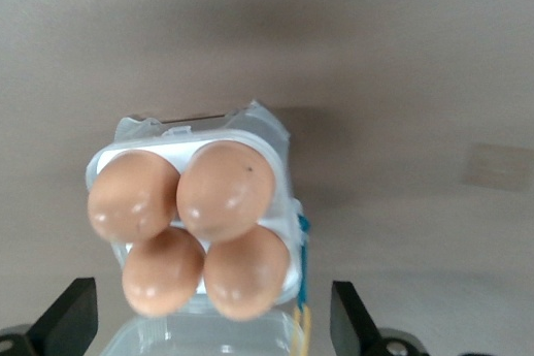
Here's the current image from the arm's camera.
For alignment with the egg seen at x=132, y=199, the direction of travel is left.
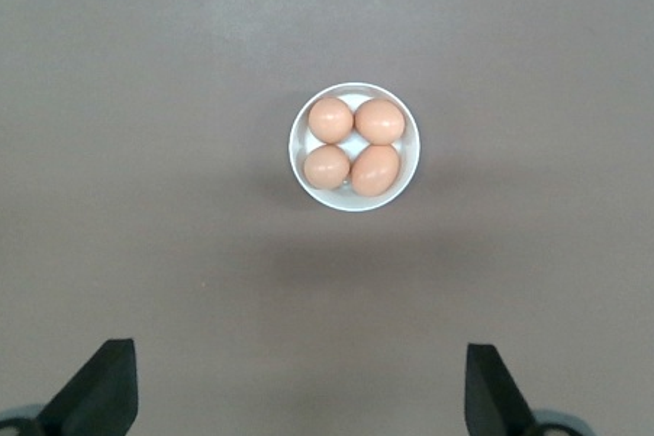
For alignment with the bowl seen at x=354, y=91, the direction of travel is right.
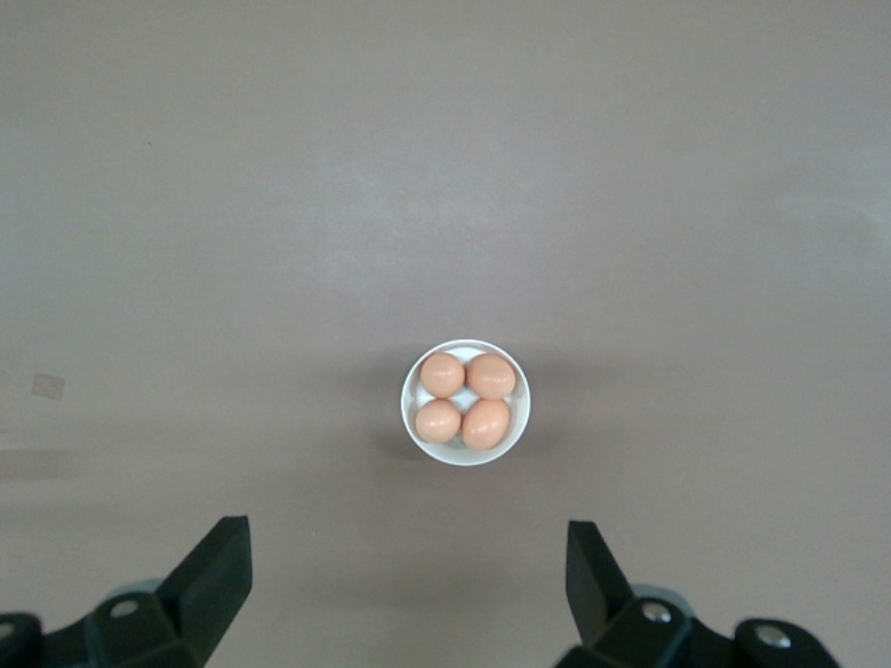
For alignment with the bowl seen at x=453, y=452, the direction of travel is right.
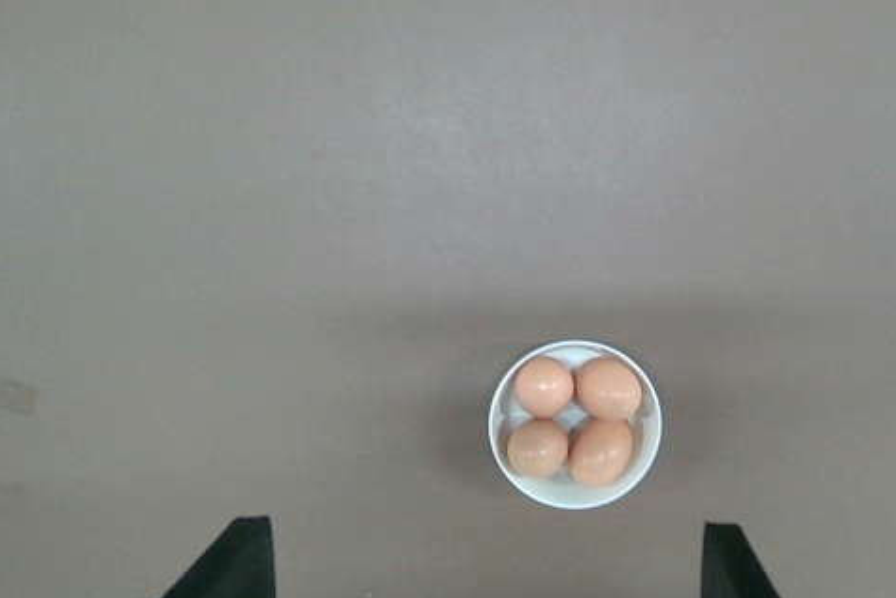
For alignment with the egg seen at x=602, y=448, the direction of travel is right.
